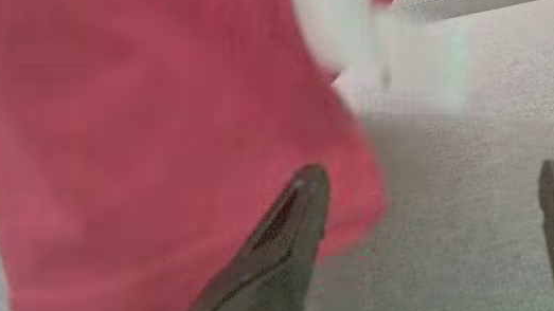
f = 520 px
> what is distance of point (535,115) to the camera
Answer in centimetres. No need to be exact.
26 centimetres
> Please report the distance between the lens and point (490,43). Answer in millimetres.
354 millimetres
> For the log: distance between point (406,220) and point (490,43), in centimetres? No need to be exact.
19 centimetres
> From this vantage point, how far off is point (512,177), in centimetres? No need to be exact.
23 centimetres
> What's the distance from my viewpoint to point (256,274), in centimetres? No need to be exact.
9 centimetres
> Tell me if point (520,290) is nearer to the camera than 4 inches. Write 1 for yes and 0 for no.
0
